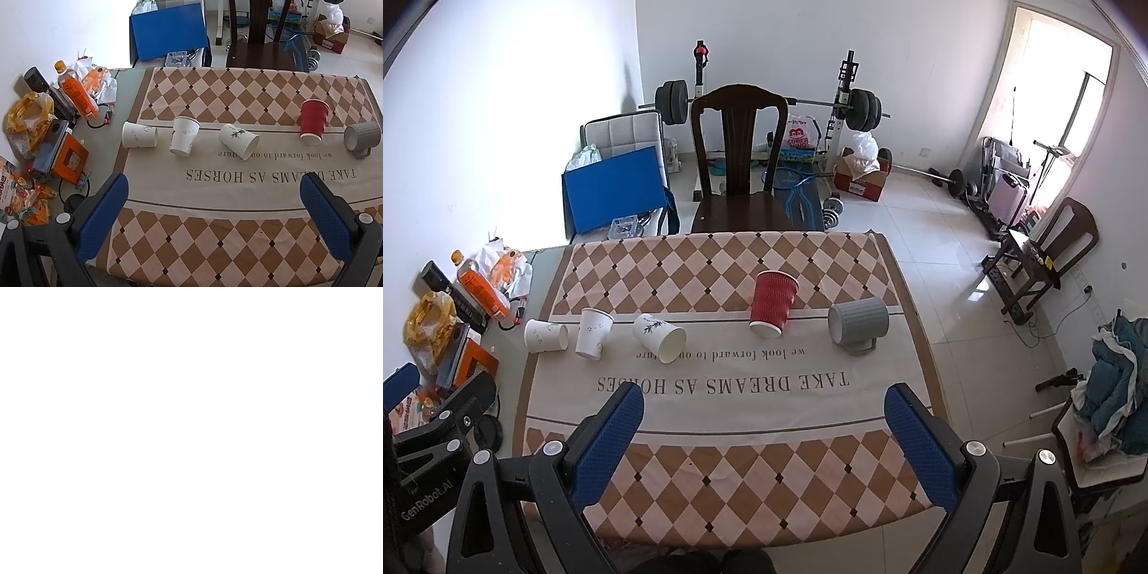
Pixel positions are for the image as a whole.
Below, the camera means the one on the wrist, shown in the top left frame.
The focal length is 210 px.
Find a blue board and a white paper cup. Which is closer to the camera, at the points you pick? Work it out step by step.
Blue board: pixel (168, 31), depth ≈ 121.7 cm
White paper cup: pixel (140, 134), depth ≈ 54.0 cm
Comparison: 54.0 < 121.7
Answer: white paper cup
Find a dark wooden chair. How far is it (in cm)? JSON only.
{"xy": [259, 24], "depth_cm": 131.9}
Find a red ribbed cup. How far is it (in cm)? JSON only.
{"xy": [312, 123], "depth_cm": 54.5}
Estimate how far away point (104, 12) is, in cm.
82.9
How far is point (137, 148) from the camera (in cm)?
58.2
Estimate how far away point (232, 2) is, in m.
1.219
